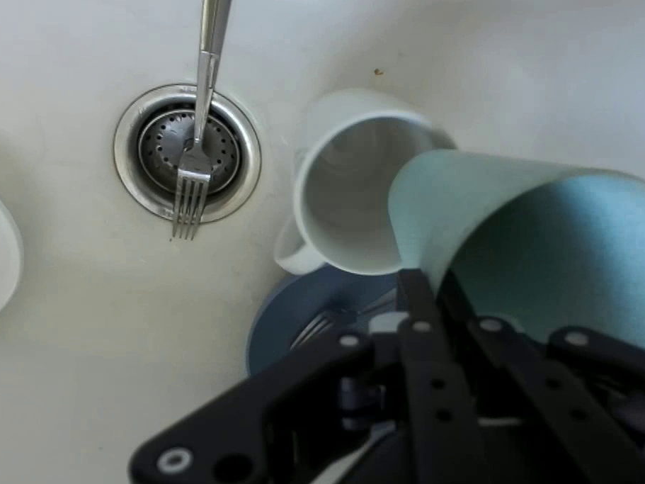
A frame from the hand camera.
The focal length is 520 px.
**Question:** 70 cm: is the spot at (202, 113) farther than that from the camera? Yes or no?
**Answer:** no

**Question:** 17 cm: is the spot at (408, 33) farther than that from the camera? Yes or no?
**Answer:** yes

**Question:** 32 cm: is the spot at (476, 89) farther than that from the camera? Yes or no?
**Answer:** yes

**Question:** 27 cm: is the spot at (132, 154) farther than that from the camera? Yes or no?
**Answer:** yes

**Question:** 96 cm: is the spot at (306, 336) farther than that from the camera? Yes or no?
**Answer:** no

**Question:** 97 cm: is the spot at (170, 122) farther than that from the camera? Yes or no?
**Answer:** no

